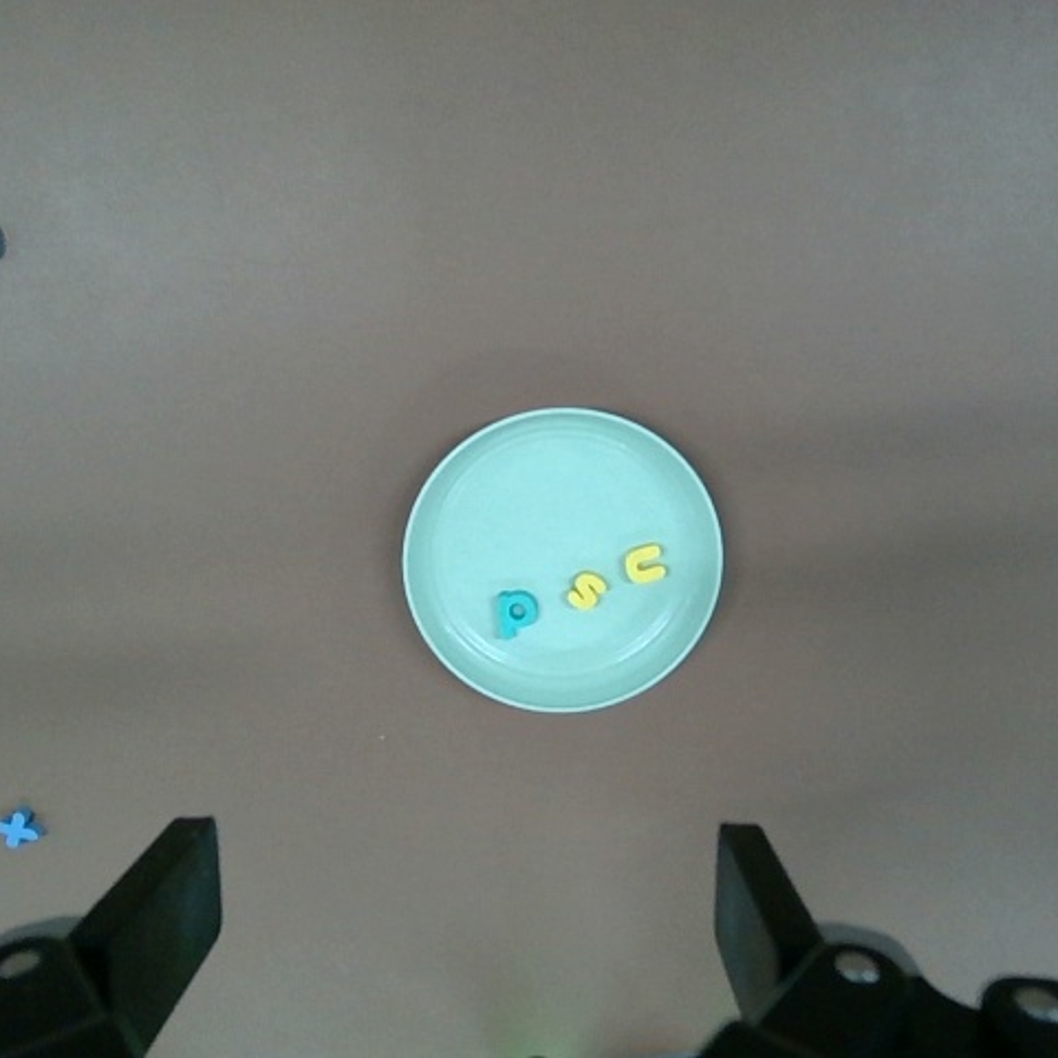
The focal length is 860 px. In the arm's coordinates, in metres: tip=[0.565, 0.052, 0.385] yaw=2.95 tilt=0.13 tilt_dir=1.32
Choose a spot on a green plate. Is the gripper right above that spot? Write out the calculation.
Green plate: at (549, 490)
Spot straight below the gripper: (513, 480)
Gap right in the image ≈ 0.024 m
Gap up in the image ≈ -0.007 m
Image right, in the arm's axes = (cos(yaw), sin(yaw)) = (cos(2.95), sin(2.95)) = (-0.982, 0.190)
Image up, in the arm's axes = (-sin(yaw), cos(yaw)) = (-0.190, -0.982)
Move = gap right · image right + gap up · image up = 0.024 · (-0.982, 0.190) + (-0.007) · (-0.190, -0.982) = (-0.022, 0.011) m
Target = tip + move = (0.565, 0.052) + (-0.022, 0.011) = (0.543, 0.063) m
Length of the move = √((-0.022)² + 0.011²) = 0.025 m
Lined up (within 0.02 m)? 0.025 ≥ 0.02, so no
